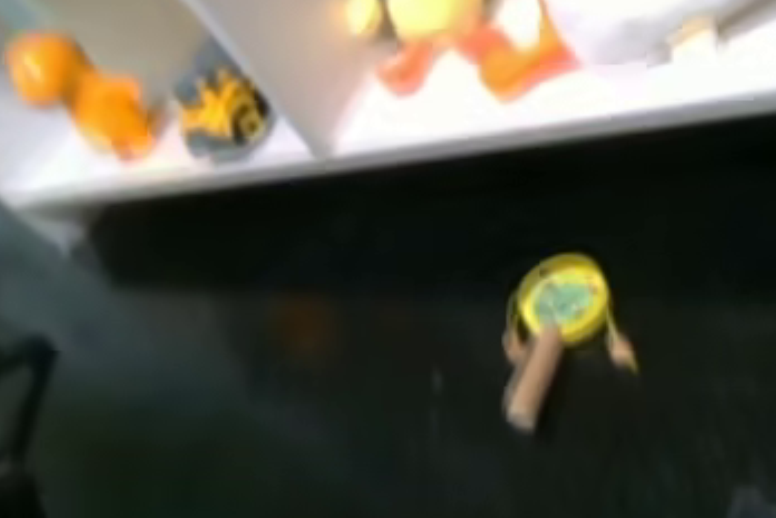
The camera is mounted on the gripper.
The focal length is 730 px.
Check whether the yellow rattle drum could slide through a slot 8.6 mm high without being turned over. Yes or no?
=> No
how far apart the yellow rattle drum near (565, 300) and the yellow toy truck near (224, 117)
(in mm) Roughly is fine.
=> About 292 mm
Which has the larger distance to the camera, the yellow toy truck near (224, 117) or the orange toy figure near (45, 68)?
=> The orange toy figure
